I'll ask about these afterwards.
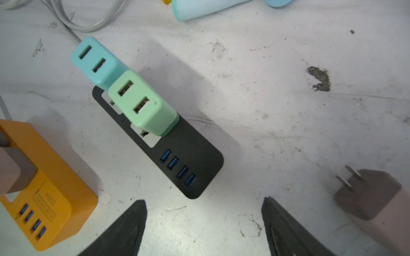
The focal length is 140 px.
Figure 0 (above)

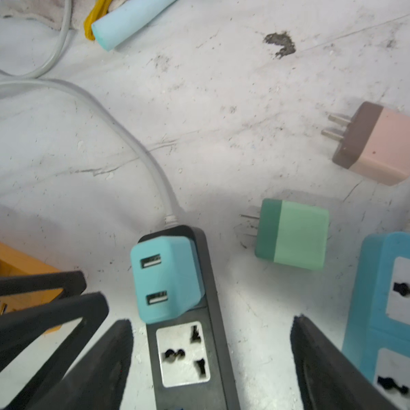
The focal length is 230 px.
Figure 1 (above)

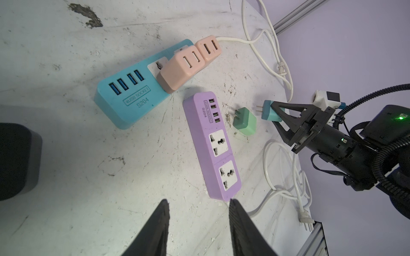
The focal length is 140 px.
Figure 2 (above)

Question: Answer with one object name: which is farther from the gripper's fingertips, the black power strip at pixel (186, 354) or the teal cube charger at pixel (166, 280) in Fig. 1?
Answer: black power strip

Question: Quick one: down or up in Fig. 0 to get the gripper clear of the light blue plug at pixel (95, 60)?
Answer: down

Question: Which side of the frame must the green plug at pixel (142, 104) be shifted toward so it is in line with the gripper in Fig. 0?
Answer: right

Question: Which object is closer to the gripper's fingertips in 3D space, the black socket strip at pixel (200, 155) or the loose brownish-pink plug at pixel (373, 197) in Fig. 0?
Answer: black socket strip

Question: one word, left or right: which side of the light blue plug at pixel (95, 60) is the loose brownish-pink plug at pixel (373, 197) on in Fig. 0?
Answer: right

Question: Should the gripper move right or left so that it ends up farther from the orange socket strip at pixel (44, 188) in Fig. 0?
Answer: right

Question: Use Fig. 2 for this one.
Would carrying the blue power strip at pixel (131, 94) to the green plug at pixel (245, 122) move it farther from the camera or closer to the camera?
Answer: farther

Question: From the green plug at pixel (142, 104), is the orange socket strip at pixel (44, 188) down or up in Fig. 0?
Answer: down

